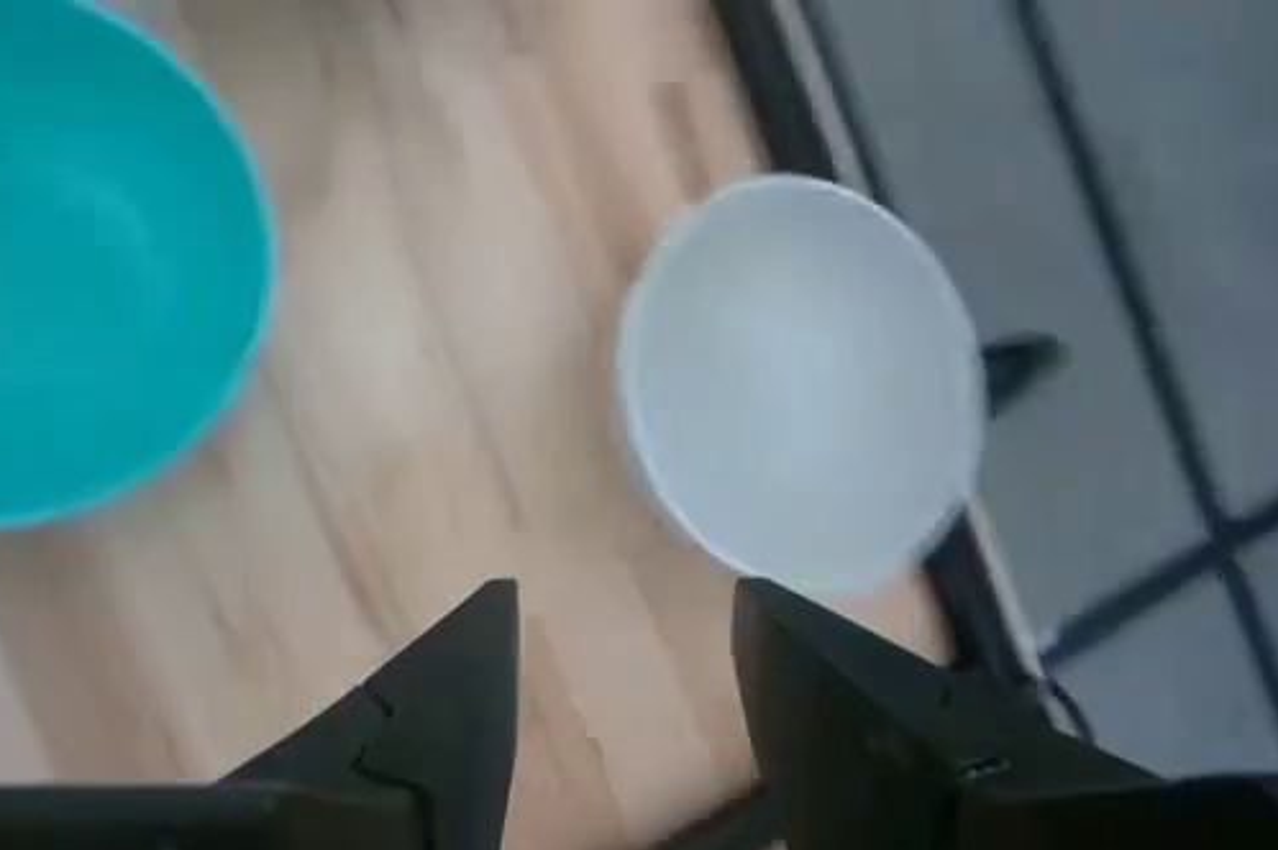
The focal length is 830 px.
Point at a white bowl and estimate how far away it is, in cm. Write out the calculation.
Pixel: (797, 369)
Endpoints: (647, 269), (962, 505)
Apparent span = sqrt((962 - 647)**2 + (505 - 269)**2) = 394 px
Actual span ~ 14.8 cm
Depth = focal length * actual span / apparent span = 830 * 14.8 / 394 = 31.2 cm
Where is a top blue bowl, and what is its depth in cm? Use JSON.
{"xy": [1, 270], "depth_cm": 26.8}
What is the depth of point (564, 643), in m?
0.33
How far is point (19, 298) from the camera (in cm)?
27.0
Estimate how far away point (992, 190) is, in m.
1.55
